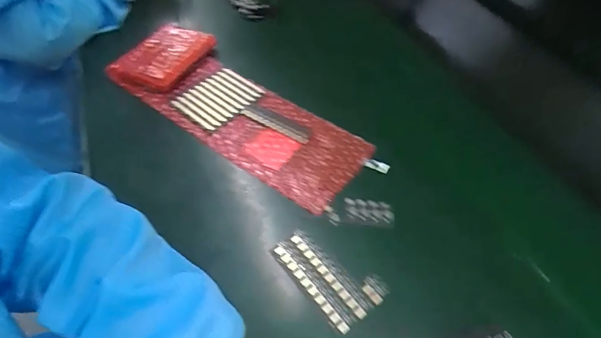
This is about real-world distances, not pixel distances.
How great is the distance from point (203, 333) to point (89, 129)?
0.530 metres

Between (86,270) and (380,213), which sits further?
(380,213)

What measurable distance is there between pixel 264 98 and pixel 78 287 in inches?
11.63

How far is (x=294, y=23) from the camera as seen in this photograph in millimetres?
860

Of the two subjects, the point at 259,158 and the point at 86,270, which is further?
the point at 259,158

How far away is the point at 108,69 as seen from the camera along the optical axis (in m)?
0.503

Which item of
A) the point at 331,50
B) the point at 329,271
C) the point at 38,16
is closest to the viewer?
the point at 329,271

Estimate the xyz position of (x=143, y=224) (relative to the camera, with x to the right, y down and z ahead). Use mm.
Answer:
(-133, 47, 308)

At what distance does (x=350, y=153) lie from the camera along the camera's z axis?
414mm

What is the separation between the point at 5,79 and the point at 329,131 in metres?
0.579

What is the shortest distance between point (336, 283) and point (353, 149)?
0.157 metres

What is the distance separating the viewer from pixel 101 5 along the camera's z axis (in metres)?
0.579

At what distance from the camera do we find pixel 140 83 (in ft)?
1.627

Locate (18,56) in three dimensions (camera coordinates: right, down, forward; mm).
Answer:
(-427, -170, 555)

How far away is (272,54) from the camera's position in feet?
3.297

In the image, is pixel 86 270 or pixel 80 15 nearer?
pixel 86 270

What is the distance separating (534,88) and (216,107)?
0.403 m

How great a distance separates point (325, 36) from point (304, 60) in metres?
0.104

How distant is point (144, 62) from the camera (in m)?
0.511

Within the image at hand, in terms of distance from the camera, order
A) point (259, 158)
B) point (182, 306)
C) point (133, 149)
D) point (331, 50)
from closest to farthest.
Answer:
point (182, 306)
point (259, 158)
point (133, 149)
point (331, 50)

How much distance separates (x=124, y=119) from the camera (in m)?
0.622

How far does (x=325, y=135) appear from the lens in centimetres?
43.2

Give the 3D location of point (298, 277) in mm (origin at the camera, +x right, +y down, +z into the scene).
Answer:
(-2, 100, 336)
